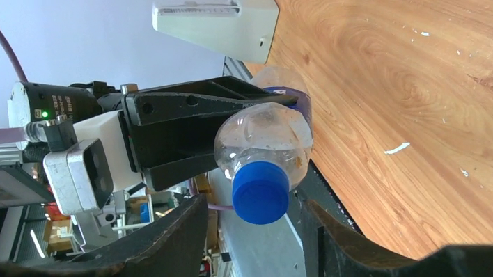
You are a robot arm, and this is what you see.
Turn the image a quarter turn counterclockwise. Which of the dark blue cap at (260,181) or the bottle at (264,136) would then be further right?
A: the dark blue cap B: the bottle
A

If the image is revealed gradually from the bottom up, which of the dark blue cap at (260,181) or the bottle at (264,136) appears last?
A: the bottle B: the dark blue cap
A

